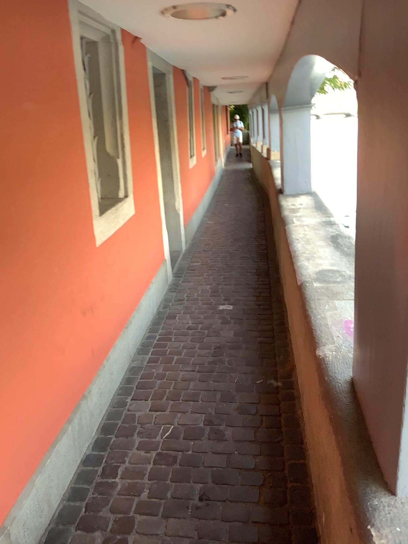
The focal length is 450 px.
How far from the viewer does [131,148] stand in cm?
316

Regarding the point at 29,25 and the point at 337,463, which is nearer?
the point at 337,463

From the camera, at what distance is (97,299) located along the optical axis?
2.36 metres

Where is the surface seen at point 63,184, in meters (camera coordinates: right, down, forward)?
(-0.61, -0.37, 1.96)

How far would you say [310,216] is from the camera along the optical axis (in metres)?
3.55

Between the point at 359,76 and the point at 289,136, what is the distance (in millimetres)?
3717

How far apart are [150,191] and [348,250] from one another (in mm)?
1708

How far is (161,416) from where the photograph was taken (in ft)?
7.45

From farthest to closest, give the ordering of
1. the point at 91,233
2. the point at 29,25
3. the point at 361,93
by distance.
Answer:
the point at 91,233 > the point at 29,25 > the point at 361,93

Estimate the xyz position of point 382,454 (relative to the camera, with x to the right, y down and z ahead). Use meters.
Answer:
(0.40, 0.41, 1.01)

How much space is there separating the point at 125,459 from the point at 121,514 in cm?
30

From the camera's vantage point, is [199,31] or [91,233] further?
[199,31]

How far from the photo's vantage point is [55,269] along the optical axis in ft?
6.08

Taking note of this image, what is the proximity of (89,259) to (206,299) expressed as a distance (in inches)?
64.1

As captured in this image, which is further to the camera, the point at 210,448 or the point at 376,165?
the point at 210,448

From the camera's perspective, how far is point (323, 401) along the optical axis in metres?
1.40

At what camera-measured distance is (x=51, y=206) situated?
1.82 metres

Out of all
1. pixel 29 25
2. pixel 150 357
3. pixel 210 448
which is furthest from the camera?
pixel 150 357

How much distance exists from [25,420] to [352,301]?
3.91 feet

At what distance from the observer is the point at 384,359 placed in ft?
3.23

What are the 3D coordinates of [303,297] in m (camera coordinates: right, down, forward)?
(0.47, 0.13, 2.15)

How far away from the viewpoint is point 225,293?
12.6 feet

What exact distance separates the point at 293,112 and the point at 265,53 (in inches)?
28.8
